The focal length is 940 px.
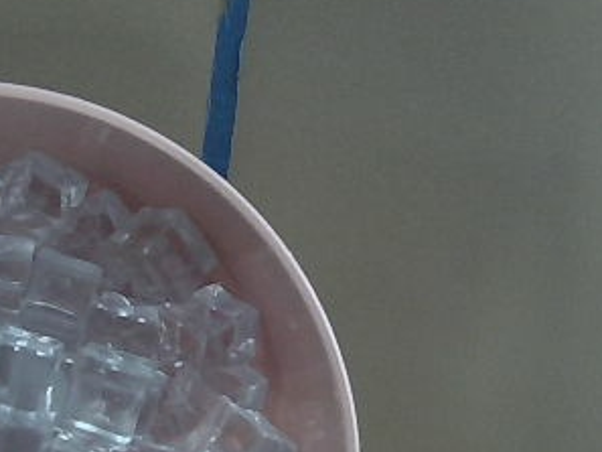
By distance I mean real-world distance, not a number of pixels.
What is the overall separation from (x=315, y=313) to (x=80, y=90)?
0.14 m

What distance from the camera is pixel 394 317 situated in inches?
13.14

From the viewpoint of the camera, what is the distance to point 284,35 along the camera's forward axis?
338mm

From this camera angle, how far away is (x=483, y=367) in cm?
33.5

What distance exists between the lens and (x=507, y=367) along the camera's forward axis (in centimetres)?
33.5

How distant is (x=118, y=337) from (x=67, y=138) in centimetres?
6.1

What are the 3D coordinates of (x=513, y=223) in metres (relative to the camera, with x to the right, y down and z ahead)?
(0.075, 0.000, 0.338)

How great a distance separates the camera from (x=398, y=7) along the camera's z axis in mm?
341

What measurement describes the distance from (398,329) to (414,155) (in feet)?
0.20

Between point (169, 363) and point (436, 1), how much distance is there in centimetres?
16.0

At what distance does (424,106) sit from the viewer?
0.34 metres

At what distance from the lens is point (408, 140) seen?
0.34m

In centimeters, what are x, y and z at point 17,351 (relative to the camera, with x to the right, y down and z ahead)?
(-8.2, 3.6, 26.6)

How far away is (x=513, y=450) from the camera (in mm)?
334

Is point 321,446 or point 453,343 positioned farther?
point 453,343

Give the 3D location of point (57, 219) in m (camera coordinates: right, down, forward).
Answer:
(-0.074, -0.002, 0.283)

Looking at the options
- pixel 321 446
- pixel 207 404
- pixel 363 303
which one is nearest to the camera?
pixel 321 446

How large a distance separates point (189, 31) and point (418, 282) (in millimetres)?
120

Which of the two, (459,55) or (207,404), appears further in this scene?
(459,55)

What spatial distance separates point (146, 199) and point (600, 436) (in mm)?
183

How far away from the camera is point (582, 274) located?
339 millimetres

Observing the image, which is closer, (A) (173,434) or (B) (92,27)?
(A) (173,434)

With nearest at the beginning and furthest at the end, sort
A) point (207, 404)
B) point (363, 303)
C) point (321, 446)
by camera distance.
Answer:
point (321, 446), point (207, 404), point (363, 303)
